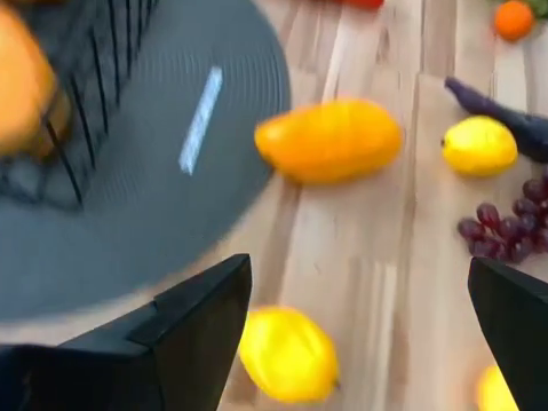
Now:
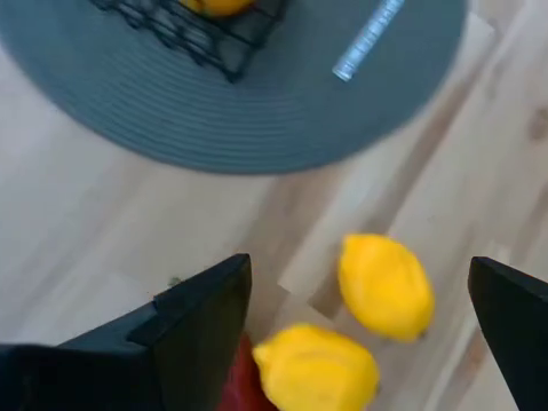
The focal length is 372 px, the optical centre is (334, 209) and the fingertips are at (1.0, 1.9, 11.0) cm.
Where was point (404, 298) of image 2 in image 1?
[304, 362]
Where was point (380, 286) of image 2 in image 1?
[278, 361]
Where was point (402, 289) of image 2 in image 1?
[299, 354]
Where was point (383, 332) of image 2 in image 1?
[295, 401]
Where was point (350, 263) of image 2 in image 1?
[246, 350]
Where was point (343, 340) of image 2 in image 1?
out of view
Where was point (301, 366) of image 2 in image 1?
out of view
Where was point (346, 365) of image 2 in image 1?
out of view
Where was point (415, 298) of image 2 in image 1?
[314, 357]
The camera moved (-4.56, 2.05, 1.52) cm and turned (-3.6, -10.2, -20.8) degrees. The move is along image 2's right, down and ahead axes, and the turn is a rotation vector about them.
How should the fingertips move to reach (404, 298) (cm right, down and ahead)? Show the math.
Same point in image 1: (304, 362)
Lens distortion: small
Corrected for the turn = (304, 362) rotated by (3.6, 10.2, 20.8) degrees = (322, 326)
Disparity in x = 322 − 404 = -82 px
Pixels from centre = 322 − 334 = -12 px
Depth = (focal length × move right − pixels from centre × move ahead) / disparity = (372 × (-4.56) − (-12) × 1.52) / (-82) = (-1696.32 − (-18.24)) / (-82) = -1678.08 / (-82) = 20.5 cm
Right of the camera = (x − centre x) × depth / focal length = (404 − 334) × 20.5 / 372 = 3.9 cm
Down from the camera = (y − centre y) × depth / focal length = (298 − 209) × 20.5 / 372 = 4.9 cm
Offset = (right, down, depth) − fingertips = (3.9, 4.9, 20.5) − (1.0, 1.9, 11.0) = (2.9, 3.0, 9.5) cm
Between the fingers? no
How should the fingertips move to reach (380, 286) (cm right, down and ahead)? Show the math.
Same point in image 1: (278, 361)
Lens distortion: small
Corrected for the turn = (278, 361) rotated by (3.6, 10.2, 20.8) degrees = (300, 315)
Disparity in x = 300 − 380 = -80 px
Pixels from centre = 300 − 334 = -34 px
Depth = (focal length × move right − pixels from centre × move ahead) / disparity = (372 × (-4.56) − (-34) × 1.52) / (-80) = (-1696.32 − (-51.68)) / (-80) = -1644.64 / (-80) = 20.6 cm
Right of the camera = (x − centre x) × depth / focal length = (380 − 334) × 20.6 / 372 = 2.5 cm
Down from the camera = (y − centre y) × depth / focal length = (286 − 209) × 20.6 / 372 = 4.3 cm
Offset = (right, down, depth) − fingertips = (2.5, 4.3, 20.6) − (1.0, 1.9, 11.0) = (1.5, 2.4, 9.6) cm
Between the fingers? no
